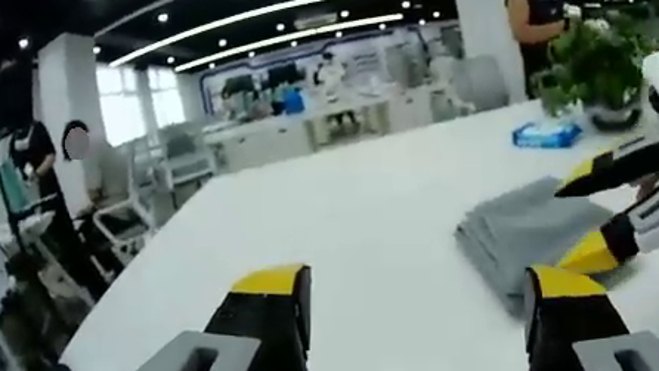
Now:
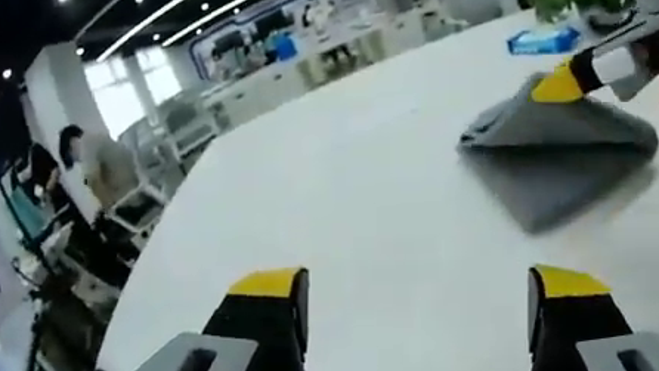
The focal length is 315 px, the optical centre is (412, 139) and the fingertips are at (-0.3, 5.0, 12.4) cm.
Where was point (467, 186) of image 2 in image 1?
[463, 272]
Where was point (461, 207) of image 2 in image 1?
[455, 291]
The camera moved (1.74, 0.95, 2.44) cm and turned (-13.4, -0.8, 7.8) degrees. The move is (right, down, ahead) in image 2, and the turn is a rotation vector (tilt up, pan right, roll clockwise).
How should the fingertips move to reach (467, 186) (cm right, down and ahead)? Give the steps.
In image 1: (463, 272)
Lens distortion: small
With the camera's turn undone = (463, 272) rotated by (13.4, 0.8, -7.8) degrees = (476, 184)
Parallax in x = 476 - 467 = 9 px, too small to triangulate
Depth: about 35.1 cm
Right of the camera: about 6.3 cm
Down from the camera: about 5.4 cm
From the fingertips = (right, down, depth) - fingertips = (6.3, 5.4, 35.1) - (-0.3, 5.0, 12.4) = (6.6, 0.4, 22.7) cm
Between the fingers? no
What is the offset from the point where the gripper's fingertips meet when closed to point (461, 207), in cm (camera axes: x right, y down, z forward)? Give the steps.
In image 1: (455, 291)
Lens distortion: too large to triangulate
Depth: about 32.2 cm
Right of the camera: about 5.2 cm
Down from the camera: about 7.1 cm
From the fingertips = (right, down, depth) - fingertips = (5.2, 7.1, 32.2) - (-0.3, 5.0, 12.4) = (5.5, 2.1, 19.8) cm
Between the fingers? no
